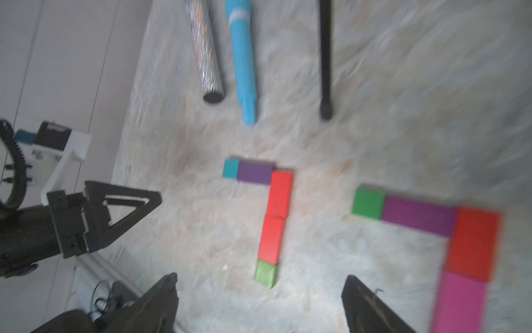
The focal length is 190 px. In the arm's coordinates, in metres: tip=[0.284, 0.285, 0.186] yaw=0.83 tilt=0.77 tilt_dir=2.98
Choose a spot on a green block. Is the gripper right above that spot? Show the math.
Green block: at (368, 205)
Spot straight below the gripper: (321, 235)
Gap right in the picture ~ 0.057 m
Gap up in the picture ~ 0.037 m
Picture right, in the arm's axes = (cos(yaw), sin(yaw)) = (cos(0.83), sin(0.83)) = (0.675, 0.738)
Picture up, in the arm's axes = (-sin(yaw), cos(yaw)) = (-0.738, 0.675)
Move = gap right * picture right + gap up * picture up = 0.057 * (0.675, 0.738) + 0.037 * (-0.738, 0.675) = (0.011, 0.067) m
Target = tip + move = (0.284, 0.285) + (0.011, 0.067) = (0.295, 0.352) m
Length of the move = sqrt(0.011**2 + 0.067**2) = 0.068 m
Lined up (within 0.02 m)? 0.068 >= 0.02, so no
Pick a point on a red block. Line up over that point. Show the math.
Red block: at (274, 223)
Spot straight below the gripper: (321, 235)
Gap right in the picture ~ -0.060 m
Gap up in the picture ~ 0.013 m
Picture right, in the arm's axes = (cos(yaw), sin(yaw)) = (cos(0.83), sin(0.83)) = (0.675, 0.738)
Picture up, in the arm's axes = (-sin(yaw), cos(yaw)) = (-0.738, 0.675)
Move = gap right * picture right + gap up * picture up = -0.060 * (0.675, 0.738) + 0.013 * (-0.738, 0.675) = (-0.050, -0.036) m
Target = tip + move = (0.284, 0.285) + (-0.050, -0.036) = (0.234, 0.249) m
Length of the move = sqrt((-0.050)**2 + (-0.036)**2) = 0.062 m
Lined up before moving (within 0.02 m)? 0.062 >= 0.02, so no
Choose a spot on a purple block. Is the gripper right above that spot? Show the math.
Purple block: at (429, 217)
Spot straight below the gripper: (321, 235)
Gap right in the picture ~ 0.110 m
Gap up in the picture ~ 0.026 m
Picture right, in the arm's axes = (cos(yaw), sin(yaw)) = (cos(0.83), sin(0.83)) = (0.675, 0.738)
Picture up, in the arm's axes = (-sin(yaw), cos(yaw)) = (-0.738, 0.675)
Move = gap right * picture right + gap up * picture up = 0.110 * (0.675, 0.738) + 0.026 * (-0.738, 0.675) = (0.055, 0.099) m
Target = tip + move = (0.284, 0.285) + (0.055, 0.099) = (0.339, 0.384) m
Length of the move = sqrt(0.055**2 + 0.099**2) = 0.113 m
Lined up (within 0.02 m)? 0.113 >= 0.02, so no
